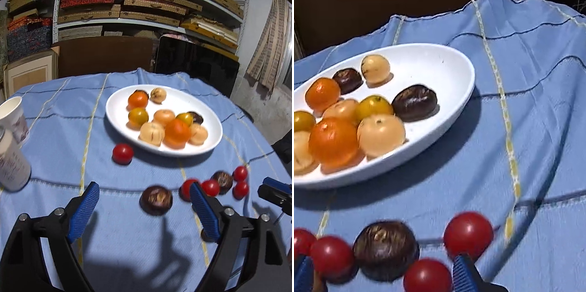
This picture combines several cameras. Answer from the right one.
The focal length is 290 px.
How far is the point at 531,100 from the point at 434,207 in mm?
141

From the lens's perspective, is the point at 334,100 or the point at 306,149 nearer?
the point at 306,149

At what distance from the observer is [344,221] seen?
22.1 cm

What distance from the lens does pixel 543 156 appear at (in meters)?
0.21

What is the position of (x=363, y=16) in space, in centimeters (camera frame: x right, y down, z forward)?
(-31.5, -58.6, 119.3)

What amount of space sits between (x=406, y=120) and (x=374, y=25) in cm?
109.4

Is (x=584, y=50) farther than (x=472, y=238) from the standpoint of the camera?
Yes

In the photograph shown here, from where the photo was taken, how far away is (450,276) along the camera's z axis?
0.15 metres

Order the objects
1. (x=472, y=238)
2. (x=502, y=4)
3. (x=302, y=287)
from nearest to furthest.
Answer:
(x=302, y=287) → (x=472, y=238) → (x=502, y=4)

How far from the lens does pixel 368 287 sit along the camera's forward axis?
174mm

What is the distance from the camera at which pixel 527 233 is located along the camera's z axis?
7.14 inches

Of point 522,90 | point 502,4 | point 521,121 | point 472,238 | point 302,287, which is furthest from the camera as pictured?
point 502,4

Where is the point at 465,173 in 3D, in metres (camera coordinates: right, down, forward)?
(0.021, 0.022, 0.234)

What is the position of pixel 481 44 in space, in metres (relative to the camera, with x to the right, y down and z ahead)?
(0.065, -0.151, 0.416)

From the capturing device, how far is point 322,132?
0.24 m

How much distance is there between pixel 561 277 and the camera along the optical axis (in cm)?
15.2

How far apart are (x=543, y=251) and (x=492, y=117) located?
0.14m

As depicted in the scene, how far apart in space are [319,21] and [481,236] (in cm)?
132.3

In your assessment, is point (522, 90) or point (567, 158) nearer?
point (567, 158)

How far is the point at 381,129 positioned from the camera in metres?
0.24

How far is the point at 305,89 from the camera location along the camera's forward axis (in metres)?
0.38

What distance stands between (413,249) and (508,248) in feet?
0.20

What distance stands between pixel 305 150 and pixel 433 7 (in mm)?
1107
